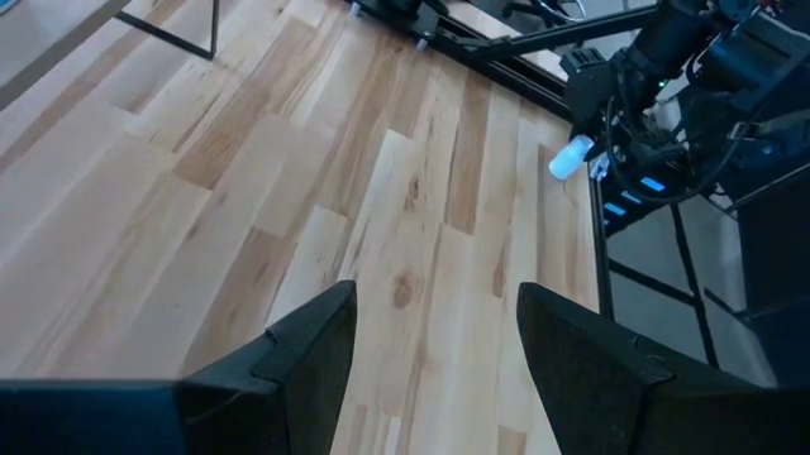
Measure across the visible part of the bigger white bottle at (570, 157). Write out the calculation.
Physical size ~ 6.9 cm
Endpoints: (553, 175), (590, 138)
Apparent size = sqrt((590 - 553)**2 + (175 - 138)**2) = 52 px
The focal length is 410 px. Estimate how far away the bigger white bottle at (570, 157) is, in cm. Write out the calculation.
Distance = focal length * physical size / apparent size = 410 * 6.9 / 52 = 54.4 cm
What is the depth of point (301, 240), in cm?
38.3
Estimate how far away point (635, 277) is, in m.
1.908
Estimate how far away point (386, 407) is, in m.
0.342
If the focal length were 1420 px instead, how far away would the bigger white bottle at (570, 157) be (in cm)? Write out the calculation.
Distance = focal length * physical size / apparent size = 1420 * 6.9 / 52 = 188.4 cm
